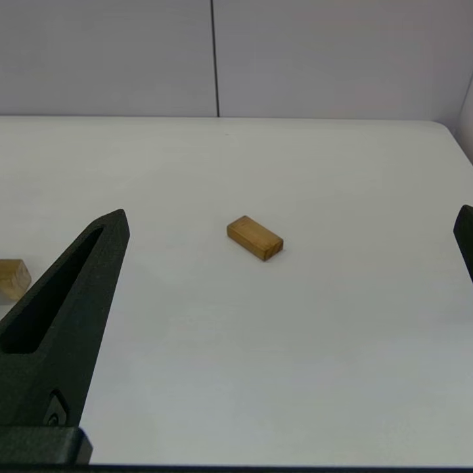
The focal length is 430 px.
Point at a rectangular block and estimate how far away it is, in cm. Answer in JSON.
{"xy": [248, 234], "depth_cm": 44.6}
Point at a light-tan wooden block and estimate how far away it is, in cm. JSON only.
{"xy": [0, 274], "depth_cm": 37.1}
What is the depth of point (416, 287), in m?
0.404
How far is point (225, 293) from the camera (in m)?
0.400
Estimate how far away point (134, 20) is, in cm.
60.6
